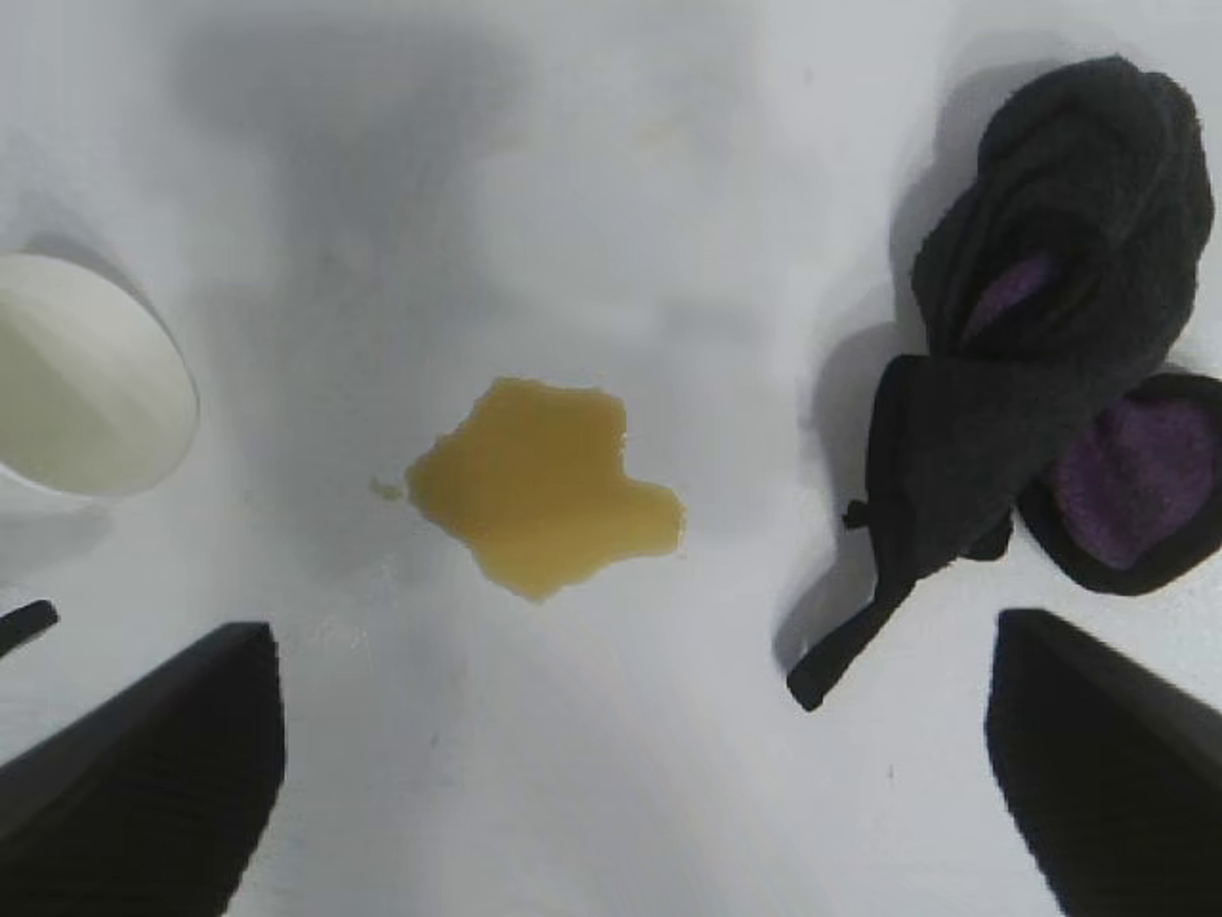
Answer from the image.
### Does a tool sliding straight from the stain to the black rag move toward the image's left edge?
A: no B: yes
A

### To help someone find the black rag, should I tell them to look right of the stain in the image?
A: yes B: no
A

